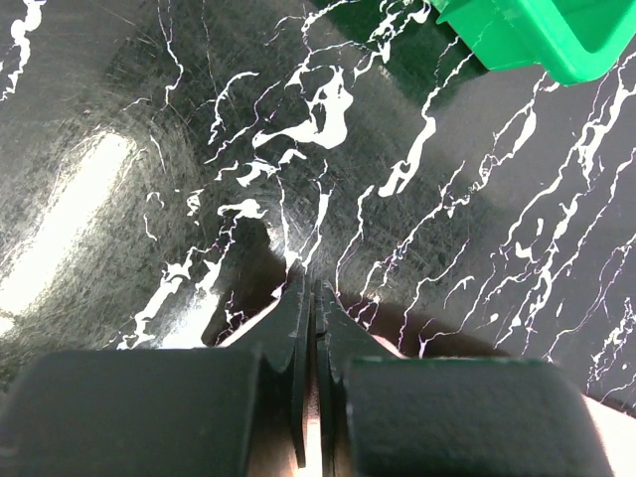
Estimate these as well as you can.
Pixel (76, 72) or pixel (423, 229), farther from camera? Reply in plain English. The more distant is pixel (423, 229).
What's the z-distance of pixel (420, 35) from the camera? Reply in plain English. Looks like 20.4 cm.
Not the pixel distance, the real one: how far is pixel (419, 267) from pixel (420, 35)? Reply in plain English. Approximately 12.9 cm.
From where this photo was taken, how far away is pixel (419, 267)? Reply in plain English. About 23.3 cm.
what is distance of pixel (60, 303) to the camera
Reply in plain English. About 17.5 cm.
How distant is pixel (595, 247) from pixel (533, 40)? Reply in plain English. approx 18.4 cm
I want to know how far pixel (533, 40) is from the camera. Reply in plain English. That's 16.1 cm.
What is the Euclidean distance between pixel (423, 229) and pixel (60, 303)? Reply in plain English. 19.1 cm
